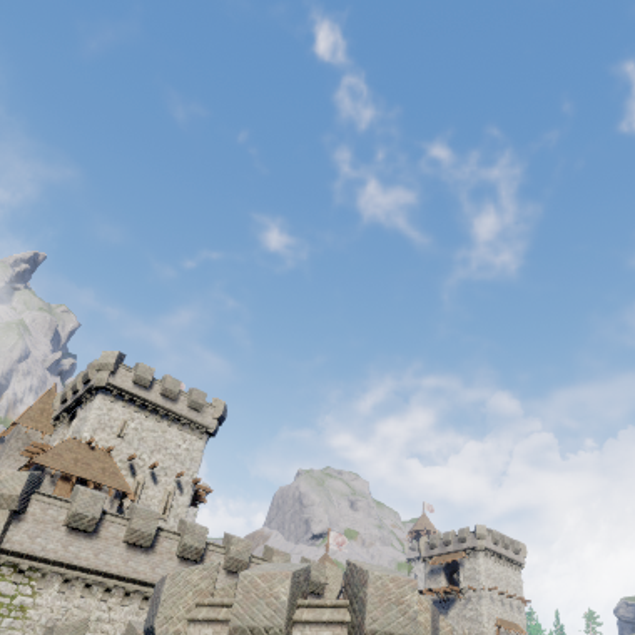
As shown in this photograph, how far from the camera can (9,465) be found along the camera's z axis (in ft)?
163

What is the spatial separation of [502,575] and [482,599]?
593 cm

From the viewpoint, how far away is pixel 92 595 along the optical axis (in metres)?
26.3

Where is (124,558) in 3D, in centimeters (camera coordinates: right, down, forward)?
(-968, 1256, 2762)

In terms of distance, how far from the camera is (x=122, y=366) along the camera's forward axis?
45.8 m

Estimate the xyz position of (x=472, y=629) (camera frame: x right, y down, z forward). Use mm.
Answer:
(19437, 39367, 62074)

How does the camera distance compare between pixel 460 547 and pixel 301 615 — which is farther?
pixel 460 547

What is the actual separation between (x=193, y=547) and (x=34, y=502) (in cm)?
825

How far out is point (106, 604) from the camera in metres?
26.5

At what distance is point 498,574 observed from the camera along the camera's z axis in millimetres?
66973

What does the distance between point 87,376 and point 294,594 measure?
1520 inches

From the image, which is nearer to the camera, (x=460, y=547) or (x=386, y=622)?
(x=386, y=622)

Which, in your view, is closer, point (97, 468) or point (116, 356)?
point (97, 468)

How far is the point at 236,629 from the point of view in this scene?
11870 millimetres

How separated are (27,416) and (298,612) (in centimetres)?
4813

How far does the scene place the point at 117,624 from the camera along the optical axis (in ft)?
86.6

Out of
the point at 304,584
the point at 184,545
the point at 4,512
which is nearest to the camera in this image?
the point at 304,584

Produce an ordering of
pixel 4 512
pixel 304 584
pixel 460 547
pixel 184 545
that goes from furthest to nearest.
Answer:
1. pixel 460 547
2. pixel 184 545
3. pixel 4 512
4. pixel 304 584

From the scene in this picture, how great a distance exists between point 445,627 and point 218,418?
1416 inches

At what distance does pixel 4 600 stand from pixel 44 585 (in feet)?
5.12

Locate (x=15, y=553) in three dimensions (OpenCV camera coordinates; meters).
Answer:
(-13.41, 10.89, 24.97)

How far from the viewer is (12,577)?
24.8m

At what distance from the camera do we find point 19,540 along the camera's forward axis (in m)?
25.3
